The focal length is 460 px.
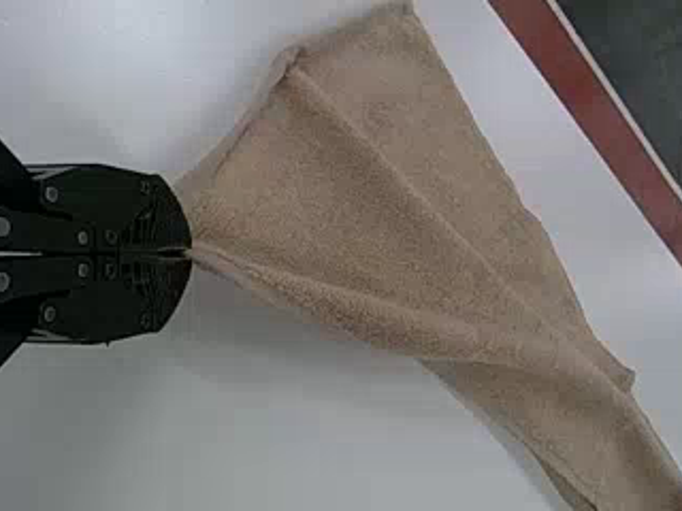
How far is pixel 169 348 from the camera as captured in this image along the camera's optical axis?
0.211 m

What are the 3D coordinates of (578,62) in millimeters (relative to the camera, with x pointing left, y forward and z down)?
(-1303, 2495, -1059)

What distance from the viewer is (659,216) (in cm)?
268.9

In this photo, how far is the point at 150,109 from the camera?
0.761 ft

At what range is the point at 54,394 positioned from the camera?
0.182 metres

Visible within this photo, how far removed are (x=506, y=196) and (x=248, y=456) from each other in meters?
0.276

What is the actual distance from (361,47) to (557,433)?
1.051ft

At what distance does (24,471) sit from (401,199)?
0.757 ft

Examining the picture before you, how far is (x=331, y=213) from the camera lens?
0.275 meters

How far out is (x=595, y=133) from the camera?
237.6 cm

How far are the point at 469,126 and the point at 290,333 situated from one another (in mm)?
233

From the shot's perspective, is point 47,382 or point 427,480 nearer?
point 47,382

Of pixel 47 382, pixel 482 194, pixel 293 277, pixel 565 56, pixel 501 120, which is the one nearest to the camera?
pixel 47 382

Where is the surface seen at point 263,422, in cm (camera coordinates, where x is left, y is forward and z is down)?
(3.8, 22.8, 8.3)

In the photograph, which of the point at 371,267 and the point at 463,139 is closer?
the point at 371,267

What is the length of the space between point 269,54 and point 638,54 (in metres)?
3.846

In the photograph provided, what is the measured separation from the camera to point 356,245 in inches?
11.06

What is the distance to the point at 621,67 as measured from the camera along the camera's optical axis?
292.5 cm

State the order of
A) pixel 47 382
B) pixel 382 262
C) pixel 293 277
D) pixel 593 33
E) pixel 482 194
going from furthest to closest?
pixel 593 33, pixel 482 194, pixel 382 262, pixel 293 277, pixel 47 382

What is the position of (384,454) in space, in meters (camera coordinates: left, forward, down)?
(-0.025, 0.264, 0.114)

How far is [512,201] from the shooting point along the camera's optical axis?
0.376 m

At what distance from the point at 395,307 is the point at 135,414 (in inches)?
6.00

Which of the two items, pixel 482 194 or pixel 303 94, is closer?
pixel 303 94
